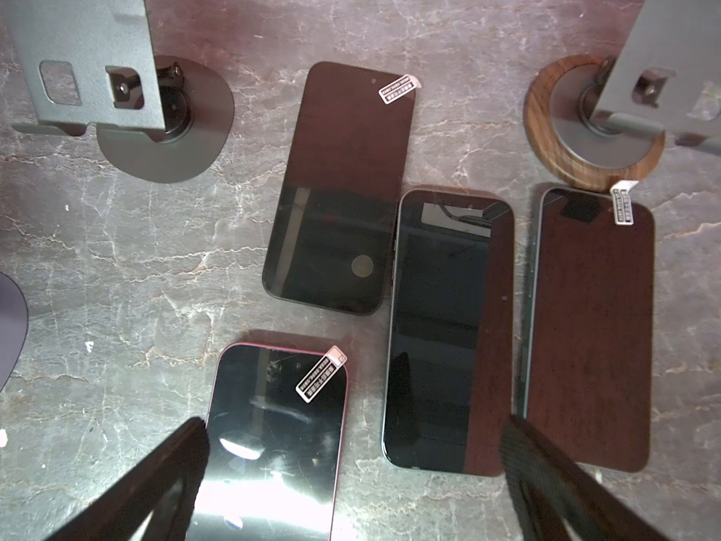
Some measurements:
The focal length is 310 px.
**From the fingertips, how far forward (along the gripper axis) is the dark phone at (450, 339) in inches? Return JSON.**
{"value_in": 2.9}

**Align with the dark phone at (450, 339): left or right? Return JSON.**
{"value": "right"}

